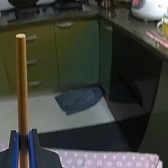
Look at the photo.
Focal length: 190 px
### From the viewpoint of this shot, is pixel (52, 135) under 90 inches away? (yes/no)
Yes.

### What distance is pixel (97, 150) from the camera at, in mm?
~1378 millimeters.

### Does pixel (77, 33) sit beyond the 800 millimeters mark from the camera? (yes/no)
Yes.

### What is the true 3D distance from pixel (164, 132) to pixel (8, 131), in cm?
~119.5 centimeters.

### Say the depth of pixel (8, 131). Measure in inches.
~58.4 inches.

